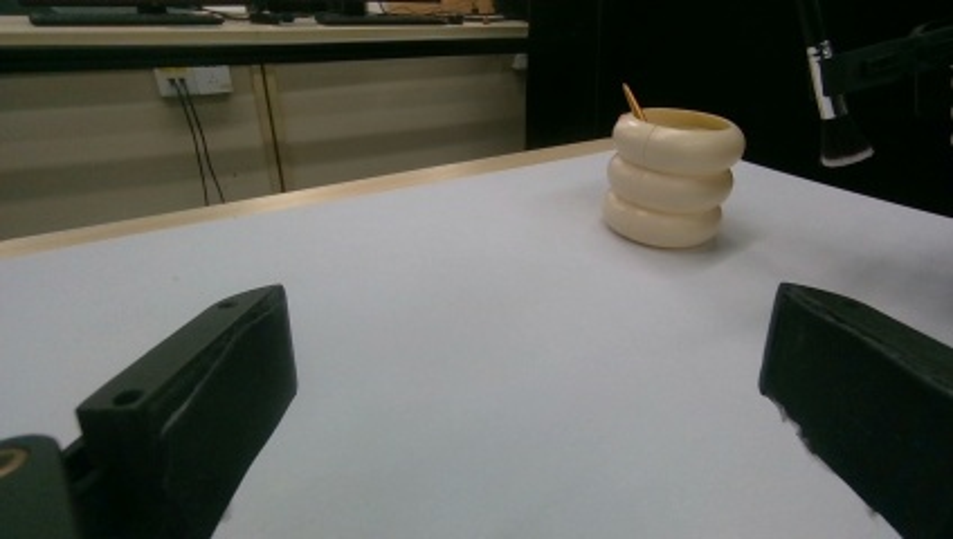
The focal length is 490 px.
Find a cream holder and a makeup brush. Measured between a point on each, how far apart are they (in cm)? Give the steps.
Cream holder: pixel (679, 147), depth ≈ 36.4 cm
Makeup brush: pixel (846, 147), depth ≈ 29.9 cm
Gap across the image ≈ 7.8 cm
Depth gap = 36.4 - 29.9 = 6.5 cm
Straight-line distance = √(gap across the image² + depth gap²) = √(7.8² + 6.5²) = 10.2 cm
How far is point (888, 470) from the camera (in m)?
0.067
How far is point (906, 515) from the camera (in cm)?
6.5
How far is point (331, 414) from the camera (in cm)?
24.1
